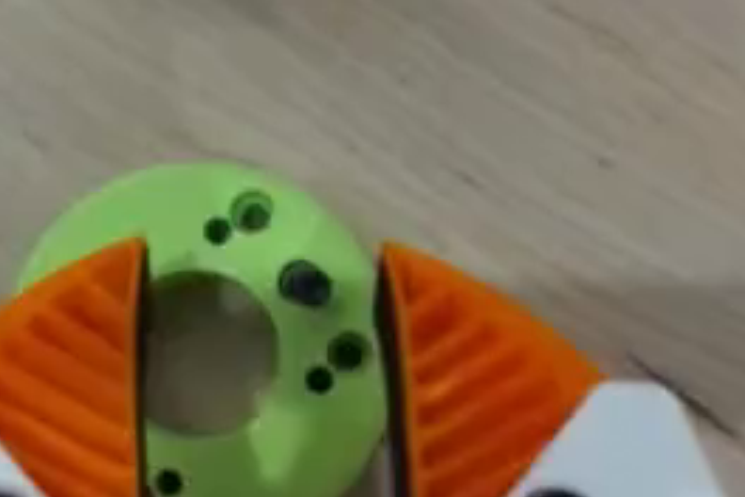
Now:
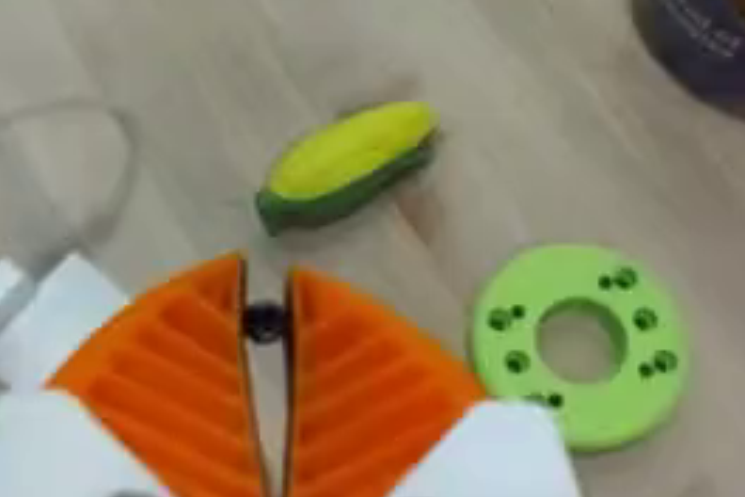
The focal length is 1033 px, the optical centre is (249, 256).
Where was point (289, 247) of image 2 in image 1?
out of view
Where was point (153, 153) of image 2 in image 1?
out of view
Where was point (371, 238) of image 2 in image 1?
out of view
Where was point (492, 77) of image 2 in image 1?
out of view
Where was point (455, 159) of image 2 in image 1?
out of view
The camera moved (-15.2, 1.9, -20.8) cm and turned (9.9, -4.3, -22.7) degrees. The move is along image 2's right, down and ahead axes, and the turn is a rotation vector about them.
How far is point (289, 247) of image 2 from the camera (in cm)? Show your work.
In image 1: out of view, so can't triangulate
Depth ≈ 47.1 cm
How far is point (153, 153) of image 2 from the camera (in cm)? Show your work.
In image 1: out of view, so can't triangulate
Depth ≈ 49.0 cm
